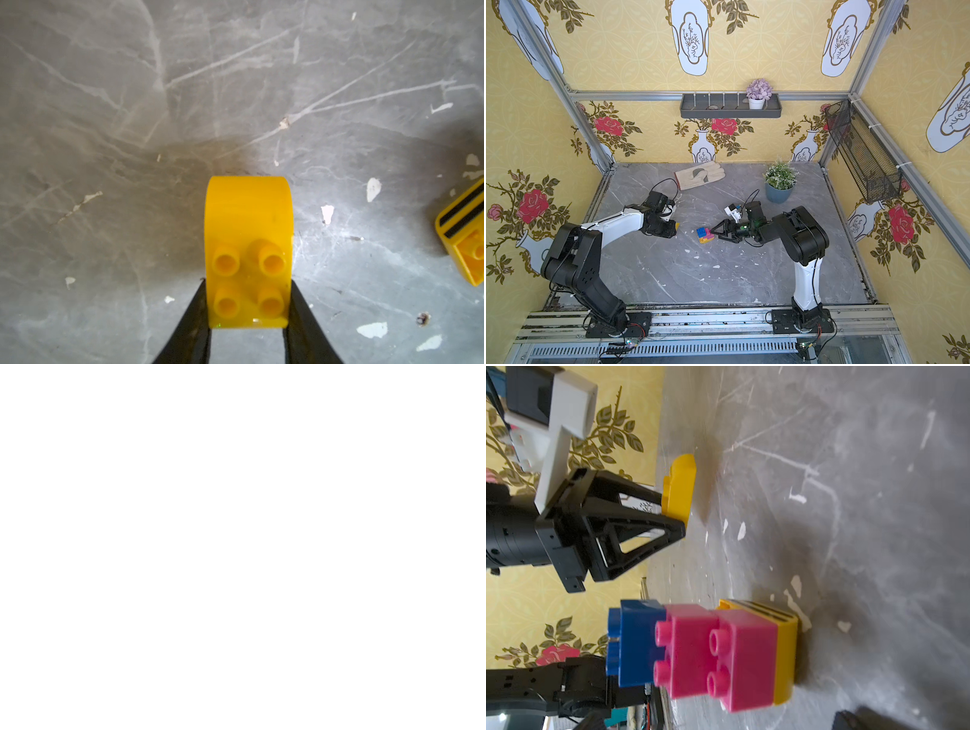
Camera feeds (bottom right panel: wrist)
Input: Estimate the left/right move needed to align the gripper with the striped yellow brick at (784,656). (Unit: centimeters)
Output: That's 2.8 cm right.
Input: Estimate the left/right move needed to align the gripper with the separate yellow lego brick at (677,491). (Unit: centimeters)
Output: That's 3.1 cm left.
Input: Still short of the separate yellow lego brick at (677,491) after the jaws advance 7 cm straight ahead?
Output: Yep
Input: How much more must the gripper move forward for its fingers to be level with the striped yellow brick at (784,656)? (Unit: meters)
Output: About 0.021 m along the axis.
